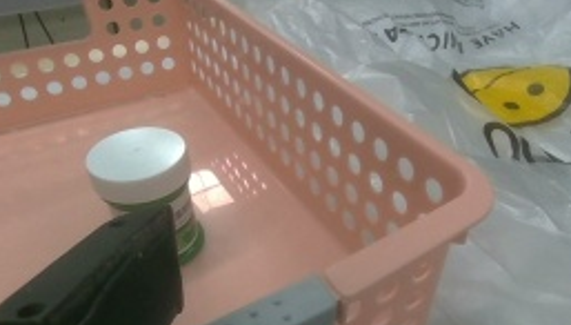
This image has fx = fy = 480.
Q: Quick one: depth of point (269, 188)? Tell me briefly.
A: Point (269, 188) lies at roughly 27 cm from the camera.
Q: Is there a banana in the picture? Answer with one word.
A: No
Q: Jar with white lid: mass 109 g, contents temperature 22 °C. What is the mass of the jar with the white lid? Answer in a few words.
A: 109 g
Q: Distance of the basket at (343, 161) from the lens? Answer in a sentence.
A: From the viewpoint of this photo, the basket at (343, 161) is 21 cm away.
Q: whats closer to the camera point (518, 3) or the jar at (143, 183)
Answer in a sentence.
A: Depth-wise, of point (518, 3) and the jar at (143, 183), the nearer is the jar at (143, 183).
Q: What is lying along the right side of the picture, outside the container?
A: It is a clear plastic bag with a yellow smiley face printed on it.
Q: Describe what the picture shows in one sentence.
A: A small green jar with a white lid sits in a pink plastic basket with holes in its sides, with a printed plastic bag beside it and a dark gripper part in the foreground.
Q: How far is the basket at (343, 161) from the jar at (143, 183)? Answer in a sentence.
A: The segment joining the basket at (343, 161) and the jar at (143, 183) has a length of 8 cm.
